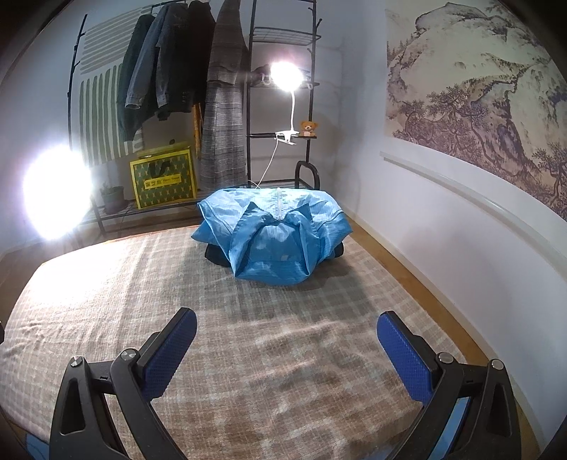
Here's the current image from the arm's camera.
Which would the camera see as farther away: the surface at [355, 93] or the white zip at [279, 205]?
surface at [355, 93]
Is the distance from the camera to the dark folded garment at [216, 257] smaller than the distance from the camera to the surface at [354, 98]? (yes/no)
Yes
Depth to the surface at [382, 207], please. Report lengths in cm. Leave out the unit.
118.2
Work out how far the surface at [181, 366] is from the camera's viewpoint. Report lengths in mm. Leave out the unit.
272
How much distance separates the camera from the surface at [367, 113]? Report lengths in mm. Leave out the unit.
1094
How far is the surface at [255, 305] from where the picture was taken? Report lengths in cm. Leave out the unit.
39.7
